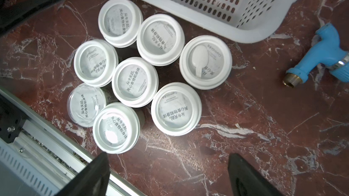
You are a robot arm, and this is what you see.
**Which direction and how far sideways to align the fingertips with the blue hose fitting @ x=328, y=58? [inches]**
9.6 right

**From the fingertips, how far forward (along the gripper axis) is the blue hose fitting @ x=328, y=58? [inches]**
5.7

